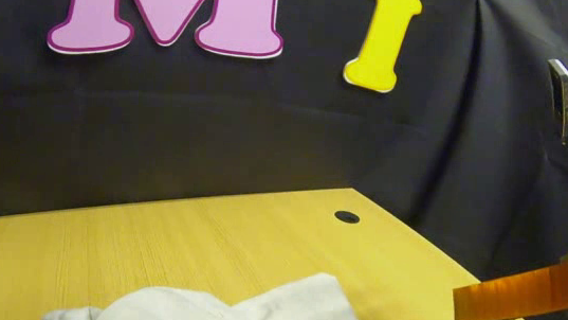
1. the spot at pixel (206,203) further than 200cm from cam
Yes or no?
no
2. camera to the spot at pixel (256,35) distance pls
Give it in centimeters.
around 47.5cm
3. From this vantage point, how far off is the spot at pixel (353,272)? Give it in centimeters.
around 49.5cm
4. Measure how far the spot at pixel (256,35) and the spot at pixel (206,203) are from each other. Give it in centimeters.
around 37.1cm
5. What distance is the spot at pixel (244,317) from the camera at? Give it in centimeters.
around 32.9cm
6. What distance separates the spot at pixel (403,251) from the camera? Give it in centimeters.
around 59.7cm
